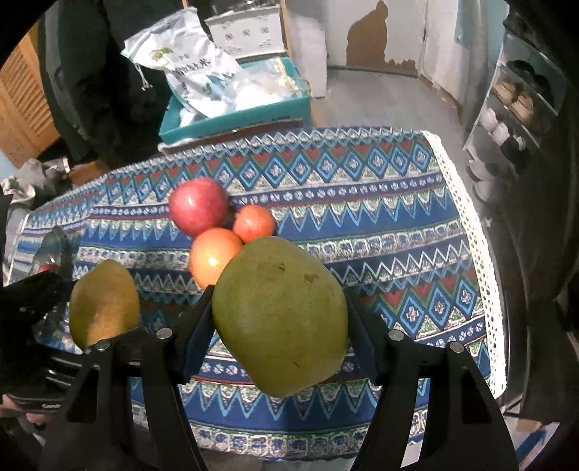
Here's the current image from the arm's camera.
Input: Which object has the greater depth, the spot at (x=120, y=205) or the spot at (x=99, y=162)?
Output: The spot at (x=99, y=162)
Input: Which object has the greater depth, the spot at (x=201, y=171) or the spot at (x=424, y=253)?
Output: The spot at (x=201, y=171)
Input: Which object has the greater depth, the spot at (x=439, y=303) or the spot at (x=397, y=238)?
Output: The spot at (x=397, y=238)
